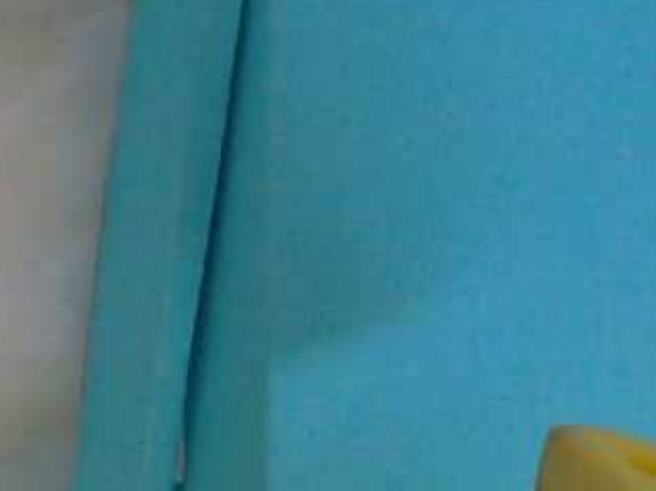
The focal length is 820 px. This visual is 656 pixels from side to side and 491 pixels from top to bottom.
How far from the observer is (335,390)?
0.367 feet

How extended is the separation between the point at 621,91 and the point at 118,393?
0.10 meters

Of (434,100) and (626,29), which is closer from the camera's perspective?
(434,100)

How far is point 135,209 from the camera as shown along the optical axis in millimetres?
117

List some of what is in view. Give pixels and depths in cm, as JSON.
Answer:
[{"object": "blue paper box", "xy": [522, 246], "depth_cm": 13.3}]

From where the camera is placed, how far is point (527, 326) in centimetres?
13.5

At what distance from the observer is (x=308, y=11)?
104mm

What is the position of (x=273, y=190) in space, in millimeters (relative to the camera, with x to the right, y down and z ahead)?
(-7, -7, 103)

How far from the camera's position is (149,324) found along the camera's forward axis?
4.41 inches

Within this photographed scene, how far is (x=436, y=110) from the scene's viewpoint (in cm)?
12.0

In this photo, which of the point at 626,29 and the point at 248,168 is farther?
the point at 626,29

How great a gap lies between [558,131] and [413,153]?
0.107ft

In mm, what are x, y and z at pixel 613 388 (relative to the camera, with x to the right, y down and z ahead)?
(49, 24, 149)

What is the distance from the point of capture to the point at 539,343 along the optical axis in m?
0.14

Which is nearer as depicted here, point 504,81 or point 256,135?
point 256,135

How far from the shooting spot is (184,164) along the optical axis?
0.10 m

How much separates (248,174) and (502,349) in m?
0.05
